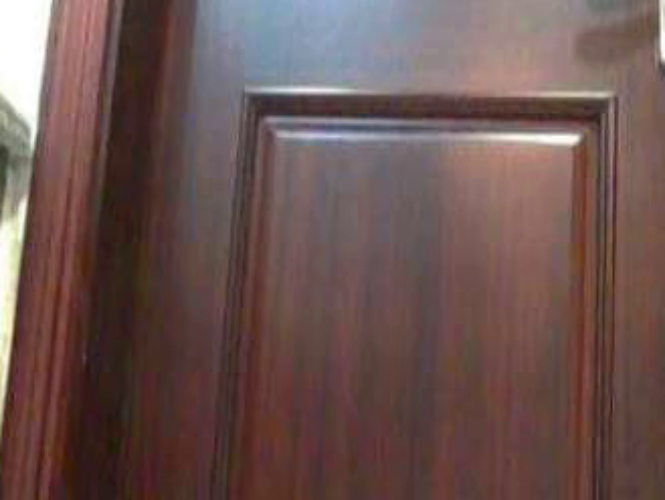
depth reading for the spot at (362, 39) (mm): 831
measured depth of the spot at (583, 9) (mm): 792
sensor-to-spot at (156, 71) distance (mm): 846
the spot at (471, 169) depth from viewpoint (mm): 772
